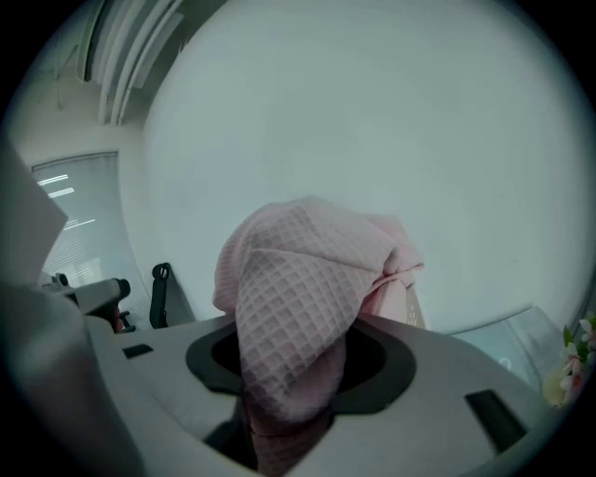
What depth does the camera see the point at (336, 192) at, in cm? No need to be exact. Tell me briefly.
The camera sees the point at (336, 192) at a depth of 28 cm.
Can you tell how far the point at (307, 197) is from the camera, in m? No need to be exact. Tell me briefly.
The range from the camera to the point at (307, 197) is 0.30 m.
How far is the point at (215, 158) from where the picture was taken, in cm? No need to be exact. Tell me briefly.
From the lens, the point at (215, 158) is about 39 cm away.
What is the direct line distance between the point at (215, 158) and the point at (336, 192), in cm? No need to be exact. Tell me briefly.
As the crow flies, the point at (215, 158) to the point at (336, 192) is 41 cm.
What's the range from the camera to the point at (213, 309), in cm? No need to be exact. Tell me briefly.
In camera coordinates, the point at (213, 309) has a depth of 75 cm.
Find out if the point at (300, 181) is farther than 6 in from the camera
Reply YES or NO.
YES
